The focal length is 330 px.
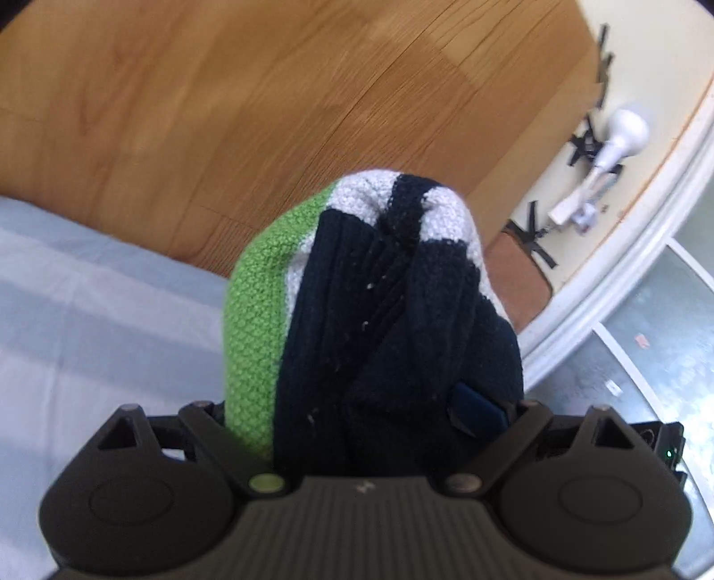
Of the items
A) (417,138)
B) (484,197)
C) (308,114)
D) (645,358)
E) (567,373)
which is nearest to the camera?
(308,114)

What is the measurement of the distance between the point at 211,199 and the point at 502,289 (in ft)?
1.53

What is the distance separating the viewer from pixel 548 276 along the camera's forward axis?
620 millimetres

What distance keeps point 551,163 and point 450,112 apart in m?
0.20

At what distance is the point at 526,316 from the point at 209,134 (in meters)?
0.67

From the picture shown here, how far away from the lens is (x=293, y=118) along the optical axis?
256mm

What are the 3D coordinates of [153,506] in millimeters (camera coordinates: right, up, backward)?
(-41, -39, -46)

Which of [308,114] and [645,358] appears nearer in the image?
[308,114]

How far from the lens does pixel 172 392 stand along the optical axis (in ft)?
0.65

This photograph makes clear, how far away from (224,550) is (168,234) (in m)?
0.32

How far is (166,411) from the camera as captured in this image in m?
0.18

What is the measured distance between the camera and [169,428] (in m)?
0.08

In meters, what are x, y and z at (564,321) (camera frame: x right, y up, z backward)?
(0.465, -0.035, -0.672)

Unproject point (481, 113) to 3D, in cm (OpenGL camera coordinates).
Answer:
(12.9, 21.2, -30.4)

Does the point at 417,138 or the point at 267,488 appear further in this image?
the point at 417,138

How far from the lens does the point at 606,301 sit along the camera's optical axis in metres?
0.60

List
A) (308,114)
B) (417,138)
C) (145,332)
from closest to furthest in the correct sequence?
(145,332) < (308,114) < (417,138)

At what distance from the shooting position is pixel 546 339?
2.274ft

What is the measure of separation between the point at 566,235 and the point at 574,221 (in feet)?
0.39

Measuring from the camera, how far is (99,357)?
0.17 m

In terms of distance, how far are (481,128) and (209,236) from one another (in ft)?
1.03

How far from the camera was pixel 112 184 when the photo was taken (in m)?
0.22

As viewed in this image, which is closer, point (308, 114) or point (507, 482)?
point (507, 482)
